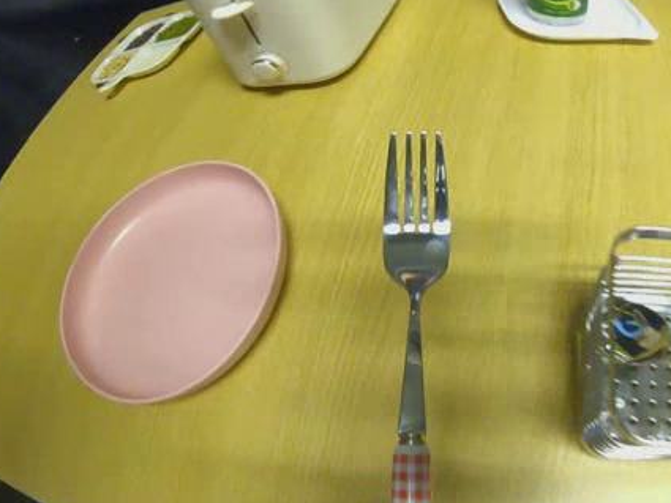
[request] depth of pixel (332, 342)
Report lengths in cm. A rough figure will do.
[reply] The distance between the lens and pixel (332, 342) is 32 cm.
[request] For this image, determine the depth of pixel (488, 270). Report lengths in cm. A rough figure will do.
[reply] The estimated depth of pixel (488, 270) from the camera is 31 cm.
[request] Which is the far one, pixel (379, 448) or pixel (307, 74)?
[reply] Checking pixel (379, 448) against pixel (307, 74), the farther from the camera turns out to be pixel (307, 74).
[request] In this image, which is closer: pixel (48, 270) or pixel (354, 219)?
[reply] Pixel (48, 270) and pixel (354, 219) differ in depth, and the closer of them is pixel (354, 219).
[request] how far away is pixel (632, 44) from the camera in this shot
Report lengths in cm. A rough figure will do.
[reply] Pixel (632, 44) lies at roughly 40 cm from the camera.
